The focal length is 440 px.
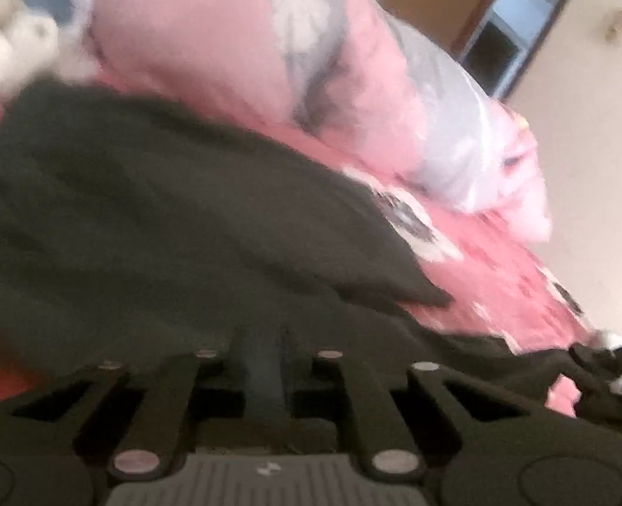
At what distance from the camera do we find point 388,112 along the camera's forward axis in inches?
28.00

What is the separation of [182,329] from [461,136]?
702mm

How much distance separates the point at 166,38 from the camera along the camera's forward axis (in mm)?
505

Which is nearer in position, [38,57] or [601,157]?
[38,57]

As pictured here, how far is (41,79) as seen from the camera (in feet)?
1.102

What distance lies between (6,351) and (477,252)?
2.588 feet

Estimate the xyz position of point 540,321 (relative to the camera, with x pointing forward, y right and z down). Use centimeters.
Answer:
(68.2, 40.4, 12.3)

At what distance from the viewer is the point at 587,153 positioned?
5.311ft

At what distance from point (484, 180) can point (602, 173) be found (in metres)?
1.133

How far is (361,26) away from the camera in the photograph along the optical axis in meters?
0.643

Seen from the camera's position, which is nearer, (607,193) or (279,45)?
(279,45)

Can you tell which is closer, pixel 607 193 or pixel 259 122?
pixel 259 122

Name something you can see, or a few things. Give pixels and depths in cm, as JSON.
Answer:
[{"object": "dark grey garment", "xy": [123, 230], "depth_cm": 27.5}]

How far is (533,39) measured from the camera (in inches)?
79.82

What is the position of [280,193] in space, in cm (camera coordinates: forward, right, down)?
(48.4, -3.4, -6.7)

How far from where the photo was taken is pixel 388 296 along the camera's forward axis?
1.385 ft

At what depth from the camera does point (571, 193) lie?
1674 mm

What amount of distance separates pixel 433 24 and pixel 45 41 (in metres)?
2.604
